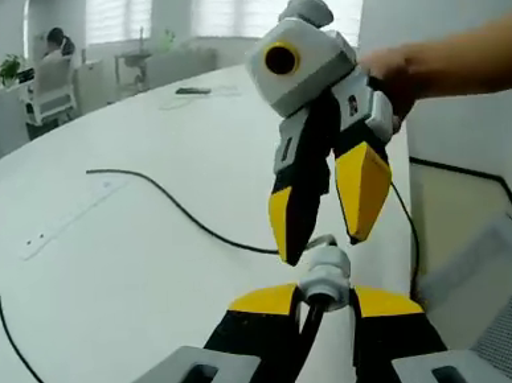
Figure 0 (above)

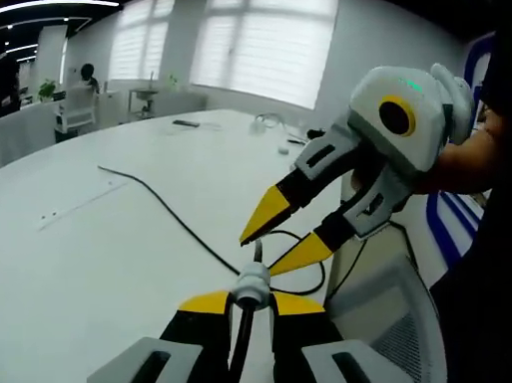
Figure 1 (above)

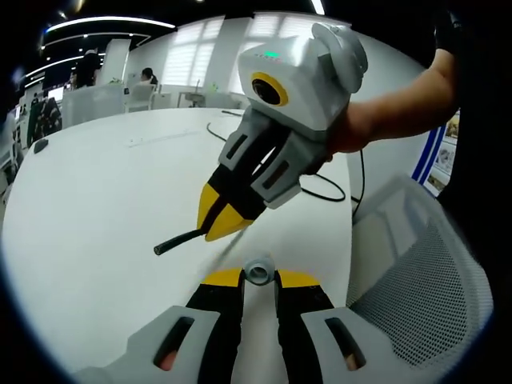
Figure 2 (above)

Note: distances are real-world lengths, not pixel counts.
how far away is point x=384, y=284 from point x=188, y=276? 25.3 centimetres.
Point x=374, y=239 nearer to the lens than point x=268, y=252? Nope.
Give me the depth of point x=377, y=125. 14.1 centimetres.
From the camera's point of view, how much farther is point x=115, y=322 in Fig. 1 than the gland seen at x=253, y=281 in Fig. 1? 10.7 centimetres.
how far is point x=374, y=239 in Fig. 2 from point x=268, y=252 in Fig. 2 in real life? 23.1 centimetres.
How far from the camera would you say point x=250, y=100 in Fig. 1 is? 247.1 centimetres.
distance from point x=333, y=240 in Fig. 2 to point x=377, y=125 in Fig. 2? 20.1 centimetres.
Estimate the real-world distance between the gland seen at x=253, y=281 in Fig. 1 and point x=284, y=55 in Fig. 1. 261.6 centimetres.
